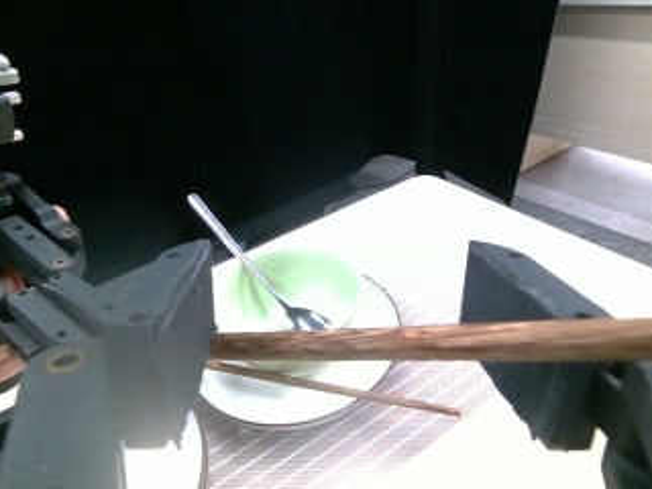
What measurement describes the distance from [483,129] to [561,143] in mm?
754

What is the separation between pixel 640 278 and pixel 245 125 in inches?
46.21

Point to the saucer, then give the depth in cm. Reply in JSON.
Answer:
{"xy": [296, 402], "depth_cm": 33.0}

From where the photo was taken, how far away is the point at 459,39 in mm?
1384

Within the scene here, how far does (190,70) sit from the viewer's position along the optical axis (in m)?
1.189

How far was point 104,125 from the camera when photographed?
1.104 metres

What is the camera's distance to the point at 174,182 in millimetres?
1304

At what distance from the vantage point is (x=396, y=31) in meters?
1.527

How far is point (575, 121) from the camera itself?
155.5 cm

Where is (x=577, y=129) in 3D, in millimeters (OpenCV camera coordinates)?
(859, -395, 1564)

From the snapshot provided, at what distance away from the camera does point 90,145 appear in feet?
3.625

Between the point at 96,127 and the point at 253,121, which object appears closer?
the point at 96,127

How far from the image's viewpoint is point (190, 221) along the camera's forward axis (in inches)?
55.18

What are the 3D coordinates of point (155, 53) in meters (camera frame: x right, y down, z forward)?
(-0.440, -0.493, 1.112)

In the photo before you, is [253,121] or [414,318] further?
[253,121]

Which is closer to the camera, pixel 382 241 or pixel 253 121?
pixel 382 241

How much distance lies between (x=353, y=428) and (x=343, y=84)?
1.425 m

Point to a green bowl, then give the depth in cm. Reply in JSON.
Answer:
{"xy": [286, 292], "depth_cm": 40.1}

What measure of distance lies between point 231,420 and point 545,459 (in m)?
0.221
